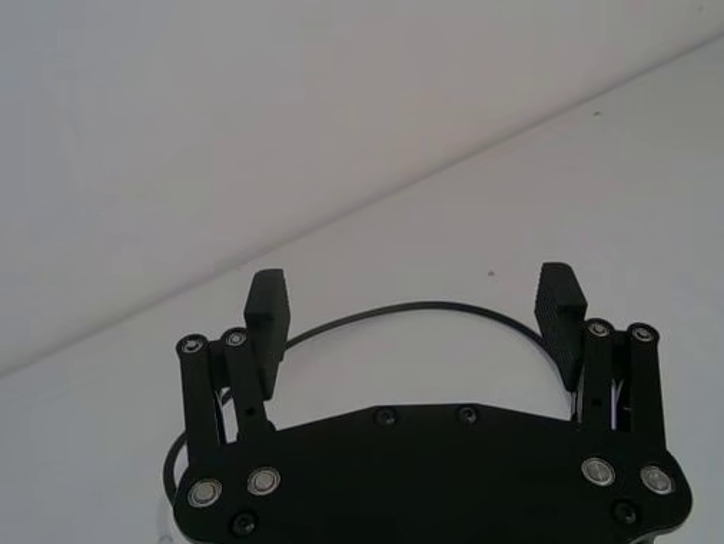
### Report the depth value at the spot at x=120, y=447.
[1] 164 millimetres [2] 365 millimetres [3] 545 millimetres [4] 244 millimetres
2

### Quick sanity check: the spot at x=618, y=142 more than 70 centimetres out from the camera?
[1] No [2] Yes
1

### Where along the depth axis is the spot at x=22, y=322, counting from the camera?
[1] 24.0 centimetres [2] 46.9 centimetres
2

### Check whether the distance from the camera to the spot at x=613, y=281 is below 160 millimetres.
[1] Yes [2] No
2

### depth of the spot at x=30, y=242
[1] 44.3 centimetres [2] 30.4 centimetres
1

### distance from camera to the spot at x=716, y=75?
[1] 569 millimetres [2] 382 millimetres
1

